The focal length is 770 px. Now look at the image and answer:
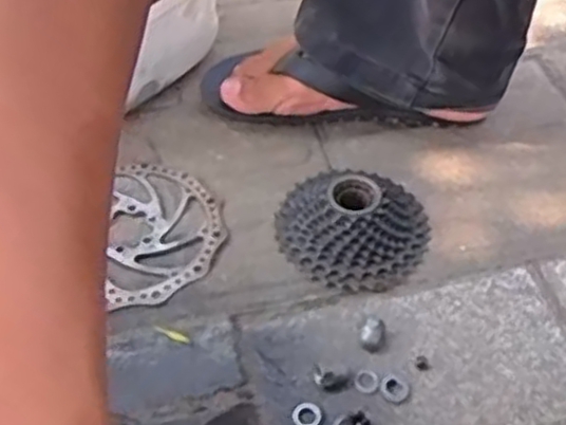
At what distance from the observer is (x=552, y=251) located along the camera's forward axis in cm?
62.4

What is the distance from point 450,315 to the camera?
0.579 m

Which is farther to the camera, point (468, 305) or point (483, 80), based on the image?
point (483, 80)

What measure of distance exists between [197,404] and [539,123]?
16.72 inches

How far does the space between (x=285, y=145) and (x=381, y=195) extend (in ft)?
0.450

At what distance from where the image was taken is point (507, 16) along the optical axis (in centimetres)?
59.3

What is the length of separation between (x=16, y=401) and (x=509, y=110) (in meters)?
0.610

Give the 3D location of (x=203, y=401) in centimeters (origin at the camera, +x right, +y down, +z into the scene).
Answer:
(-5.4, 12.8, 53.0)

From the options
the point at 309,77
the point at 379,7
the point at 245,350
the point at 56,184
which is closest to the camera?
the point at 56,184

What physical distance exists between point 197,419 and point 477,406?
19.2 cm

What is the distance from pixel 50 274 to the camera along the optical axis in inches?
9.40

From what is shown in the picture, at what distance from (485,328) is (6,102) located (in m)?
0.432

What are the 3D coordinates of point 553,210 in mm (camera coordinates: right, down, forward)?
(232, -1, 654)

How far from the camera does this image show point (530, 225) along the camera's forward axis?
2.109 feet

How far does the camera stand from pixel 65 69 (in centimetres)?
23.4

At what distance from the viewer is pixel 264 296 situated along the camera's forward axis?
0.592 m

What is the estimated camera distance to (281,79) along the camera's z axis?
68.7cm

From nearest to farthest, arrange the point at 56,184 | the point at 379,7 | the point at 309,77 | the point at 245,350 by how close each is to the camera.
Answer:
the point at 56,184 → the point at 245,350 → the point at 379,7 → the point at 309,77

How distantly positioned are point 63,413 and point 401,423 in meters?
0.324

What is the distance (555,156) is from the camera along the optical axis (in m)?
0.698

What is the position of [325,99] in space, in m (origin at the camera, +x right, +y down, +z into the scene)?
(0.038, -0.100, 0.686)

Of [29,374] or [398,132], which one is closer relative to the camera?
[29,374]
